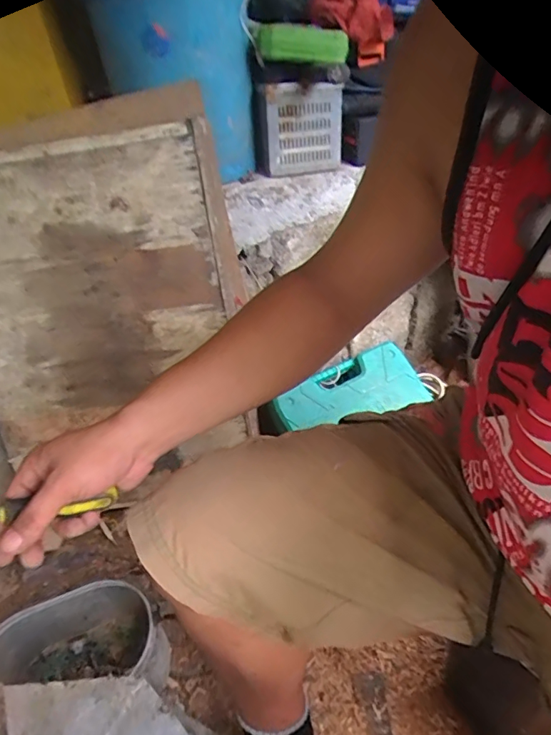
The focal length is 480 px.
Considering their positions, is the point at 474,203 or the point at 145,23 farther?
the point at 145,23

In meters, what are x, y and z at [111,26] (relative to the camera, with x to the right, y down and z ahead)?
(-0.268, -0.558, 0.787)

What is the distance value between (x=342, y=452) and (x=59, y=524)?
0.230m

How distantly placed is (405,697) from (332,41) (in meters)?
1.044

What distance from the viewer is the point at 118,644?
76.9 cm

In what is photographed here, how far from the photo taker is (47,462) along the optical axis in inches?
14.50

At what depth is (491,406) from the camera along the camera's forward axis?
11.53 inches

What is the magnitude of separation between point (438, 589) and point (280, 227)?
2.365 ft

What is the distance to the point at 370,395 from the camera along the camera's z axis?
102.5 cm

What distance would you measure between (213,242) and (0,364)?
464 mm

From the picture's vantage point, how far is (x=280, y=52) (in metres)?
0.833

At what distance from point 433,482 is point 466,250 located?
218mm

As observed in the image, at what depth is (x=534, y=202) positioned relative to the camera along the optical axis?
218mm

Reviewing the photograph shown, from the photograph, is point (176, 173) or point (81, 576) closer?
point (176, 173)

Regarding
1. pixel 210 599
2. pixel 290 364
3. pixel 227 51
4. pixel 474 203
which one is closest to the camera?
pixel 474 203

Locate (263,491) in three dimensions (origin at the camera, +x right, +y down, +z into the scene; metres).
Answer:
(-0.009, 0.094, 0.364)

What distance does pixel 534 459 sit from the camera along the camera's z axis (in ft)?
0.846

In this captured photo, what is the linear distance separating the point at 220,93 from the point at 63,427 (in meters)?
0.676

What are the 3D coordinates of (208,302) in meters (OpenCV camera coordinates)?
(-0.114, -0.111, 0.822)

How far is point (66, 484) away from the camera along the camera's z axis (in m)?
0.353

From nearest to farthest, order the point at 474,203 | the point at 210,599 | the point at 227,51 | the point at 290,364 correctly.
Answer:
the point at 474,203, the point at 210,599, the point at 290,364, the point at 227,51

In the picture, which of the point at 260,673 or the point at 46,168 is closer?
the point at 260,673

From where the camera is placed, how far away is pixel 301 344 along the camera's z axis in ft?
1.381
